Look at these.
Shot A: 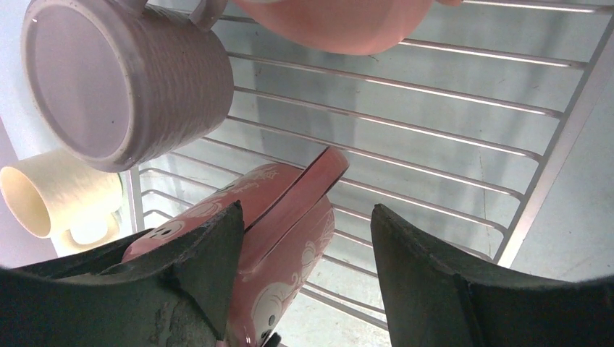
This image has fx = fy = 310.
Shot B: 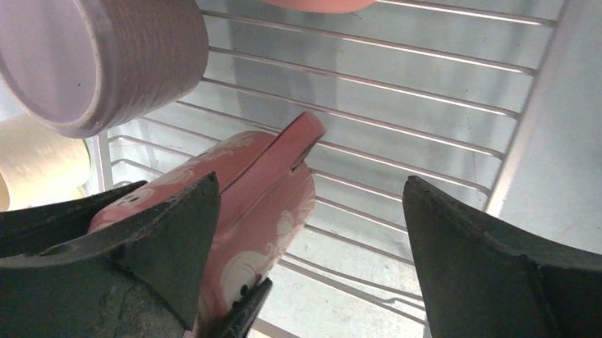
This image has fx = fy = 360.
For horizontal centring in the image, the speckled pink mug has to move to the right.
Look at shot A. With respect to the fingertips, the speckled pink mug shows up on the left side of the frame.
